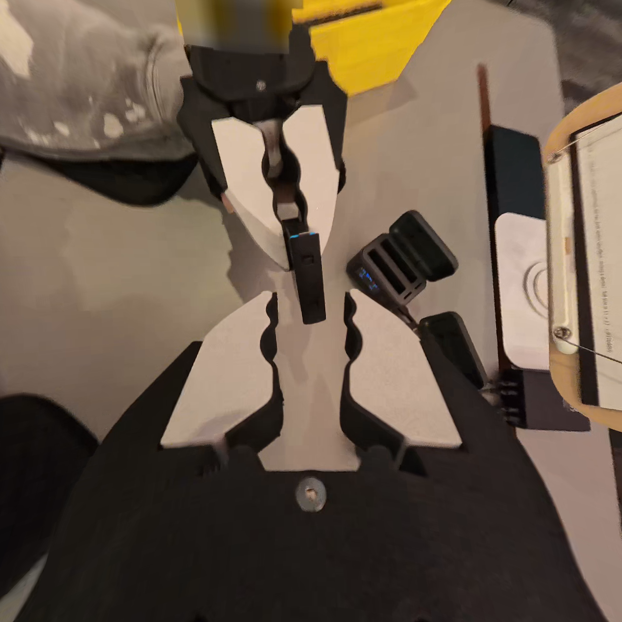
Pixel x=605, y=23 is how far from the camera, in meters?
About 1.792 meters
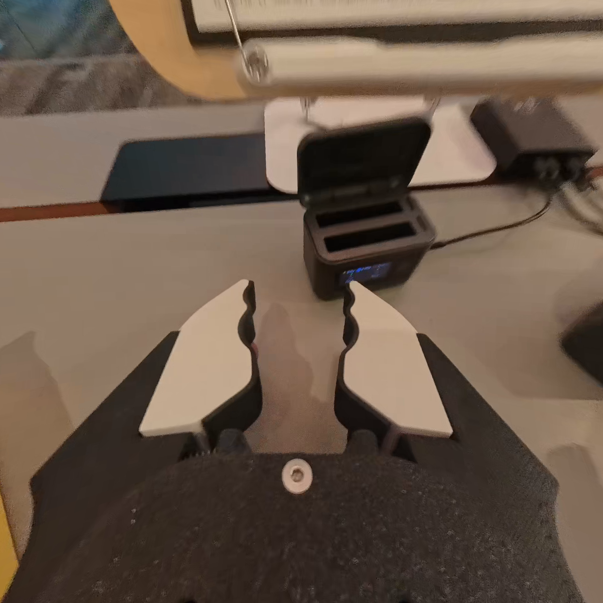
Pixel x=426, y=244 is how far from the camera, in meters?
About 0.150 meters
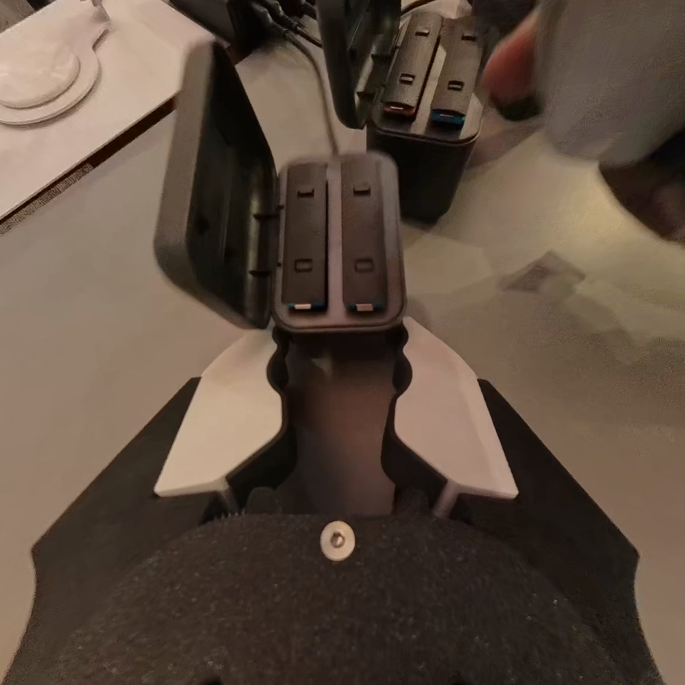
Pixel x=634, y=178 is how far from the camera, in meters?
About 0.085 meters
